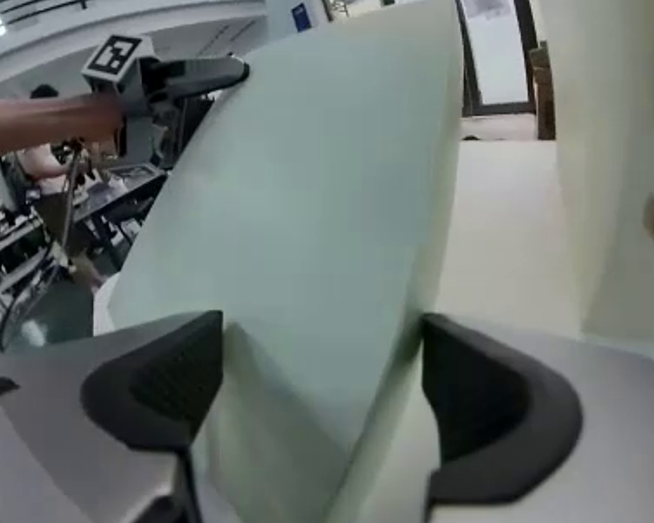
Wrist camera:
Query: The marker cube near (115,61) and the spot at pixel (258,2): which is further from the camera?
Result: The spot at pixel (258,2).
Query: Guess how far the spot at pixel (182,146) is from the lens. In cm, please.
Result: 23.5 cm.
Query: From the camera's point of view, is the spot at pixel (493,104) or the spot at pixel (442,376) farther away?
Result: The spot at pixel (493,104).
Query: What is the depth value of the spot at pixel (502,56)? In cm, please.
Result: 197.1 cm.
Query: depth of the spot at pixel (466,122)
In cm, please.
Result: 259.1 cm.
